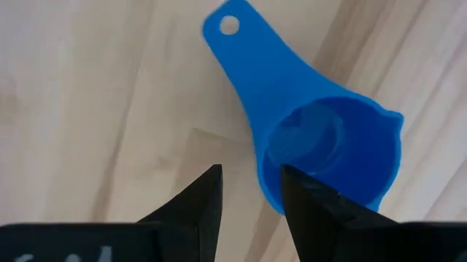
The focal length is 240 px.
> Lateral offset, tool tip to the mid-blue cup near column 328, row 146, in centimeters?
Right by 5.9 cm.
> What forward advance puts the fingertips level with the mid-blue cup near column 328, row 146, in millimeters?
~59 mm.
